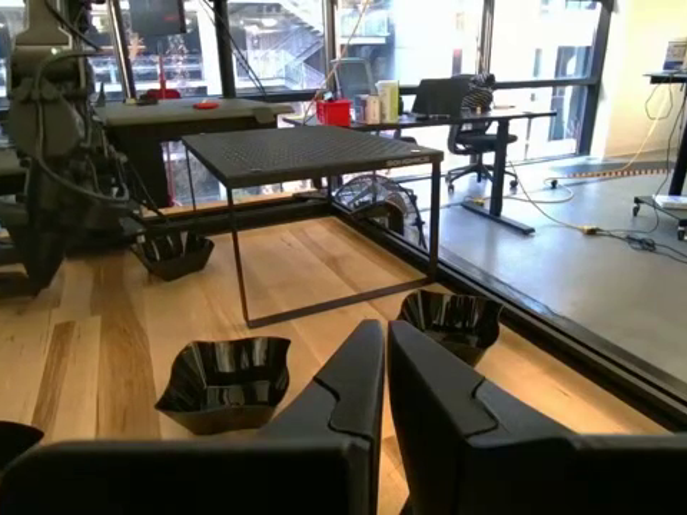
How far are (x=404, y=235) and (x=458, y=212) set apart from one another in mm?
3044

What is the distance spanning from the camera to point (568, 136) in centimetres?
495.7

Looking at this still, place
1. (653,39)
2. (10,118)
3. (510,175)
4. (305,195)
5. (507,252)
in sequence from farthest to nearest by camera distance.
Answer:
(653,39)
(510,175)
(507,252)
(305,195)
(10,118)

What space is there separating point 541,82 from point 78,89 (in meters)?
5.03

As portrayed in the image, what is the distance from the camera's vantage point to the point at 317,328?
457 millimetres

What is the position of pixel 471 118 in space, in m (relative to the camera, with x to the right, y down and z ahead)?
(0.746, -0.812, 2.704)

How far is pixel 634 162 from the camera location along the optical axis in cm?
473.3

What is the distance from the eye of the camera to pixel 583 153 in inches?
196.16

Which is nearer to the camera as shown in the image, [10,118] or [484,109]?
[10,118]

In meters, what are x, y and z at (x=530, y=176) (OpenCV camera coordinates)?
(1.756, -0.760, 4.362)

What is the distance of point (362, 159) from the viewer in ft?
1.49

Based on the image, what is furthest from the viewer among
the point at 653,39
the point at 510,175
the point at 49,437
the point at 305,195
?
the point at 653,39

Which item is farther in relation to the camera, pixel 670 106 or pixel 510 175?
pixel 670 106

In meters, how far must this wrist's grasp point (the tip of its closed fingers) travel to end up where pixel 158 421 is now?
0.29

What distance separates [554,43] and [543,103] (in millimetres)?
578

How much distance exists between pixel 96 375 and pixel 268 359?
15.6 cm

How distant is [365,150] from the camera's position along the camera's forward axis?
0.50 m

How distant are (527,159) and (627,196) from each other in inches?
47.73

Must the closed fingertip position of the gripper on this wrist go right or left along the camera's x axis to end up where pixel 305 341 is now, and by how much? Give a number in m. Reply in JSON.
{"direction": "left", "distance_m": 0.046}

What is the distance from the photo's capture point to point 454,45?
4188 millimetres

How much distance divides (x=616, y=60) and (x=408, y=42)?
2.28m

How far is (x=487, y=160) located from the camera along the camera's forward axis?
3993 millimetres

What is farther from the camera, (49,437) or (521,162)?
(521,162)

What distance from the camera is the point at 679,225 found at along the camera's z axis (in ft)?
9.85

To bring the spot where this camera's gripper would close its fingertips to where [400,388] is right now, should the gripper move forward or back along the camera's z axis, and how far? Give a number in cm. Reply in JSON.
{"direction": "back", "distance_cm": 2.0}

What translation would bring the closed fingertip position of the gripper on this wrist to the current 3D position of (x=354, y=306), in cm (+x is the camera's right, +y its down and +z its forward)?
(0.1, 3.4, 38.8)

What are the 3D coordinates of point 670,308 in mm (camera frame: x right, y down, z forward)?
(1537, 239, 2163)
